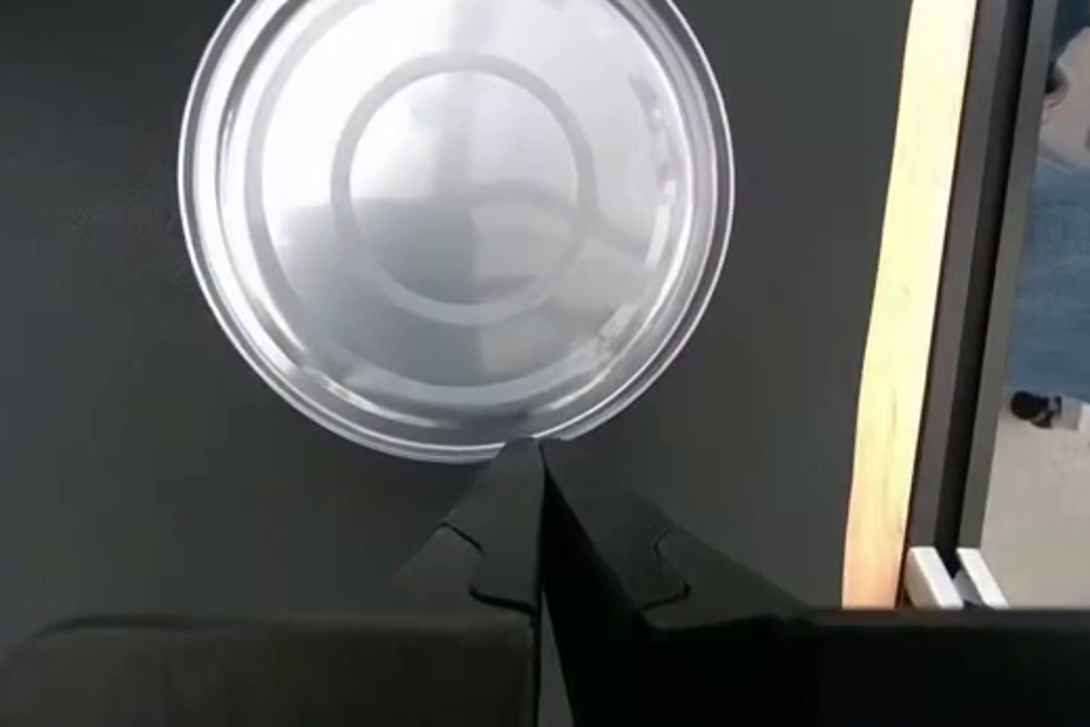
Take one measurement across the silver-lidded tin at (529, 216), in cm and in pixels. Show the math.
Actual span ≈ 10.6 cm
Edge pixels: (181, 216), (729, 216)
Apparent span = 729 - 181 = 548 px
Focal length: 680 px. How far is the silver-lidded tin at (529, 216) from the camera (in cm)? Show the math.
Distance = focal length · actual span / apparent span = 680 · 10.6 / 548 = 13.2 cm
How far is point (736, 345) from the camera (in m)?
0.149
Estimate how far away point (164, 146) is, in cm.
13.1
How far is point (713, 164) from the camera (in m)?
0.134
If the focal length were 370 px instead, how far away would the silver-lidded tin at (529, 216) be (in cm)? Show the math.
Distance = focal length · actual span / apparent span = 370 · 10.6 / 548 = 7.2 cm
